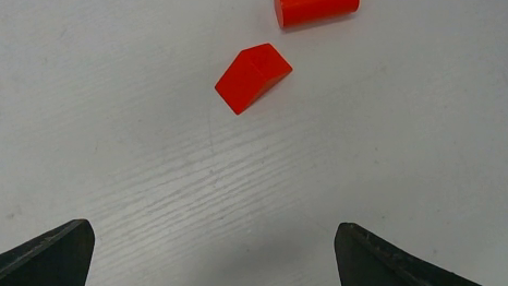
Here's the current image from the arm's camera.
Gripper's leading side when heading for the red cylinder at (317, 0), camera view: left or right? Right
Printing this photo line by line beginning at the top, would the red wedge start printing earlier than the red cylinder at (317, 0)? No
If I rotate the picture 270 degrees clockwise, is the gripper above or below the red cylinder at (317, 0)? Below
